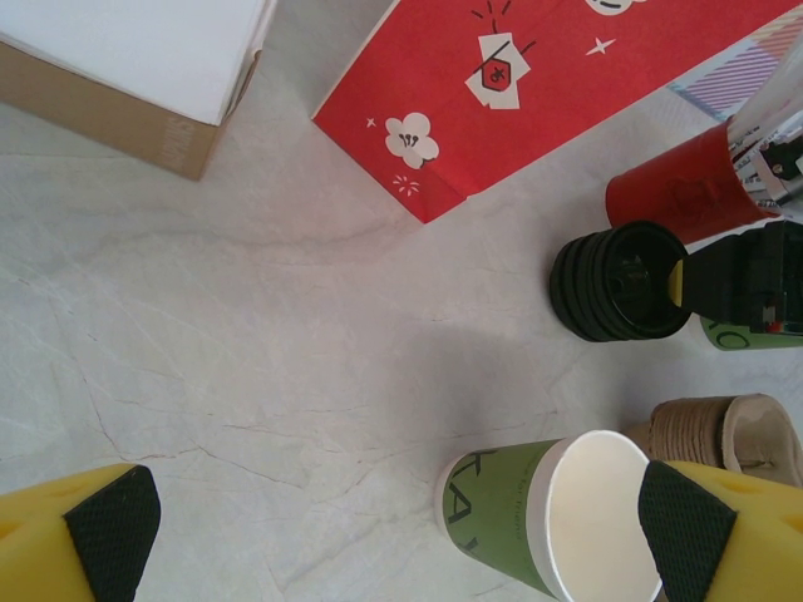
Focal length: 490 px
does the red paper bag at <461, 90> fall within 29 cm of gripper tips
A: No
B: Yes
Answer: B
